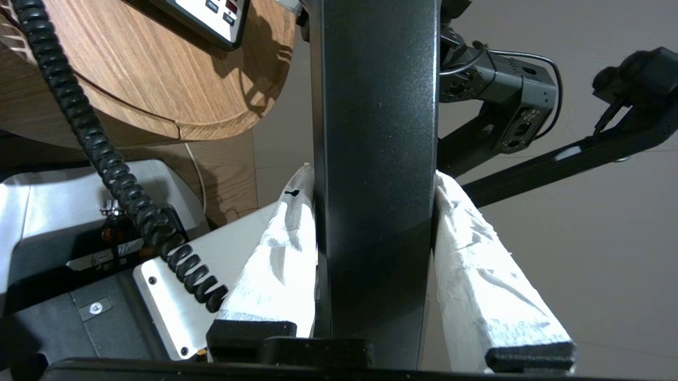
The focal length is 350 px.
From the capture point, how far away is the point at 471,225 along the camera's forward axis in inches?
4.35

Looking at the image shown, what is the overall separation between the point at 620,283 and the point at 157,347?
104.8 centimetres

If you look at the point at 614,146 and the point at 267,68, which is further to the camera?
the point at 267,68

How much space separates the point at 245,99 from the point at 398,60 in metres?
0.331

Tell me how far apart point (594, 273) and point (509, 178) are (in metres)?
0.795

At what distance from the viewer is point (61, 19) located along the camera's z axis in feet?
0.784

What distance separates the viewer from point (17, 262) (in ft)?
1.571

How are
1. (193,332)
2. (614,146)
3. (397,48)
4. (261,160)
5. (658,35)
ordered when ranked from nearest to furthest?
(397,48) → (614,146) → (193,332) → (658,35) → (261,160)

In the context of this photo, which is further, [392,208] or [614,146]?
[614,146]

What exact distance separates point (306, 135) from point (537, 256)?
80.6cm

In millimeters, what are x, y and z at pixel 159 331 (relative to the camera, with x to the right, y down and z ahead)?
(-214, 161, 403)

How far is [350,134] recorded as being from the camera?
116 millimetres

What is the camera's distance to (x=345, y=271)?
0.128 meters

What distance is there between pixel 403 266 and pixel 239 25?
31.5 centimetres

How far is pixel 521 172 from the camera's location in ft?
1.079

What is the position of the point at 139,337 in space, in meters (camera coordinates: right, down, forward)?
(-0.227, 0.161, 0.386)

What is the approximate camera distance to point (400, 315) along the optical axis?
0.136 metres

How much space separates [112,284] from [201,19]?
297 millimetres

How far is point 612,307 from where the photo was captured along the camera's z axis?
900 mm

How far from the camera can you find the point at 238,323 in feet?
0.263

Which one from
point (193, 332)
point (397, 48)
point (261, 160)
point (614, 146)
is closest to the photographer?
point (397, 48)

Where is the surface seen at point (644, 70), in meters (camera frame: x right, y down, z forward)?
(0.211, -0.086, 0.241)
